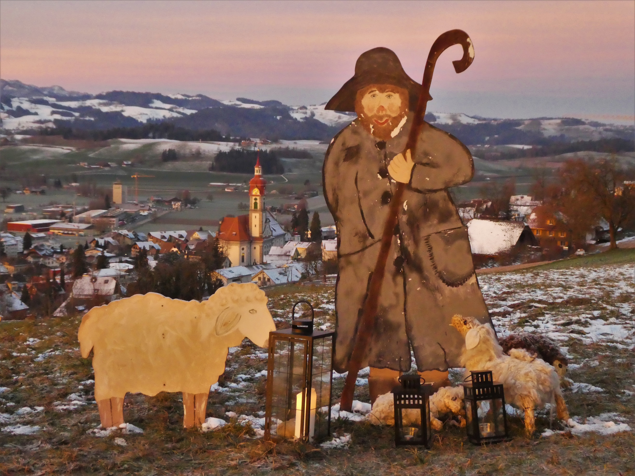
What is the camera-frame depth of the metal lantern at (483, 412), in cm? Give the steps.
Edges: (481, 370), (488, 442)
Real size across the view ~ 30.4 cm
Apparent size = sqrt((488 - 481)**2 + (442 - 370)**2) = 72 px
Focal length ~ 1040 px
Depth = focal length * real size / apparent size = 1040 * 30.4 / 72 = 439.1 cm
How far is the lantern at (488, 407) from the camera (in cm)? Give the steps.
Edges: (481, 370), (488, 442)
Real size across the view ~ 30.5 cm
Apparent size = sqrt((488 - 481)**2 + (442 - 370)**2) = 72 px
Depth = focal length * real size / apparent size = 1040 * 30.5 / 72 = 440.6 cm
